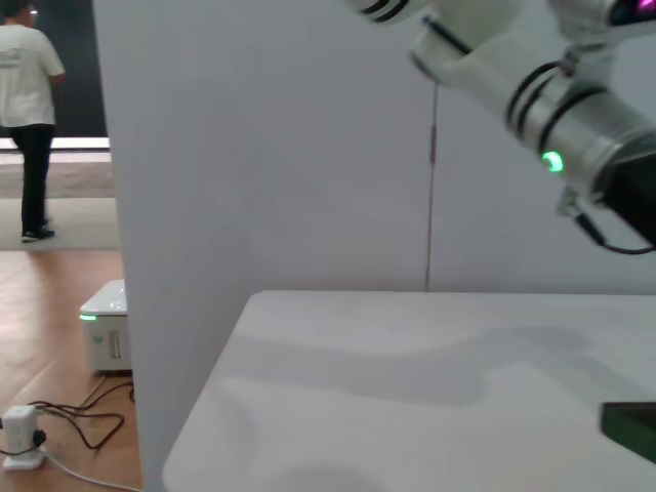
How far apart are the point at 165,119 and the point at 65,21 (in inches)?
210.04

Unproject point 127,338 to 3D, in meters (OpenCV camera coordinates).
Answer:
(-0.794, 0.348, 2.389)

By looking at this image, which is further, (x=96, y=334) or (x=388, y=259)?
(x=96, y=334)

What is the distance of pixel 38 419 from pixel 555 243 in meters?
1.94

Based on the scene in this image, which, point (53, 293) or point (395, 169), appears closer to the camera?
point (395, 169)

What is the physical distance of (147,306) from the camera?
802mm

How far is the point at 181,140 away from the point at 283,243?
6.74 inches

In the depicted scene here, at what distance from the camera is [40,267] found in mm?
3661

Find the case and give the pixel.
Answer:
(630, 424)

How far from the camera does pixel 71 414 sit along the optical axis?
2.15 meters

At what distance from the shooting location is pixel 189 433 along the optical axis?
452mm

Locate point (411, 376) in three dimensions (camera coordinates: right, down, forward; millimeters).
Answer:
(68, 115, 555)

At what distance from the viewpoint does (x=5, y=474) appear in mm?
1838

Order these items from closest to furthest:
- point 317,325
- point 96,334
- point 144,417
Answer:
point 317,325 → point 144,417 → point 96,334

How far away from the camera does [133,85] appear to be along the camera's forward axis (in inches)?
28.03

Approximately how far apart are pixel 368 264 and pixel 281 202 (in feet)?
0.44

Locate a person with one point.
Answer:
[26, 103]

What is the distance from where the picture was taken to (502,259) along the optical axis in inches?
30.80

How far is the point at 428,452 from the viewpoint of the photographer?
1.443 ft
